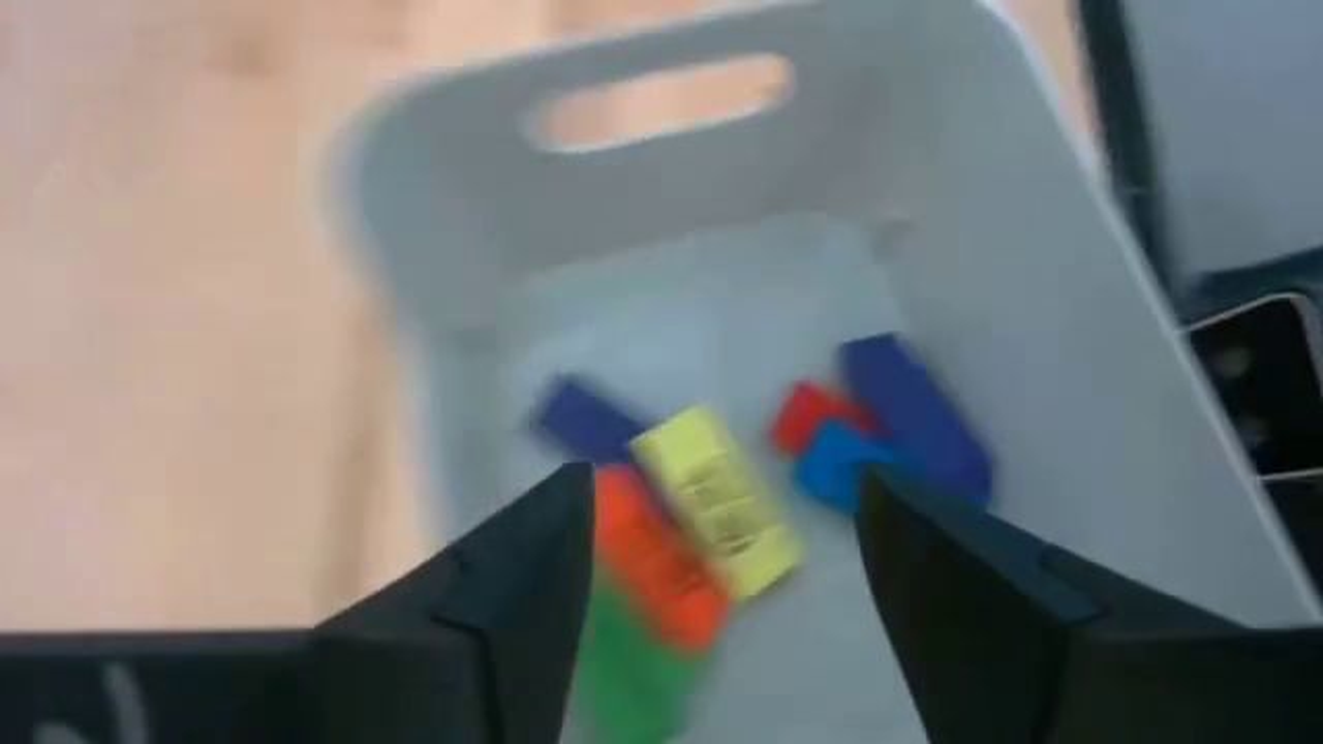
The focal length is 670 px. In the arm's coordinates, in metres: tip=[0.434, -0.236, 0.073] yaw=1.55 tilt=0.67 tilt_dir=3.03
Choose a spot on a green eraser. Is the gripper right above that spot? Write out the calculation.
Green eraser: pixel (635, 672)
Where the gripper would land: (695, 529)
Gap right in the image ~ -0.013 m
Gap up in the image ~ -0.032 m
Image right, in the arm's axes = (cos(yaw), sin(yaw)) = (cos(1.55), sin(1.55)) = (0.021, 1.000)
Image up, in the arm's axes = (-sin(yaw), cos(yaw)) = (-1.000, 0.021)
Move = gap right * image right + gap up * image up = -0.013 * (0.021, 1.000) + (-0.032) * (-1.000, 0.021) = (0.032, -0.014) m
Goal = tip + move = (0.434, -0.236) + (0.032, -0.014) = (0.466, -0.250) m
Length of the move = sqrt(0.032**2 + (-0.014)**2) = 0.035 m
Lined up (within 0.02 m)? 0.035 >= 0.02, so no
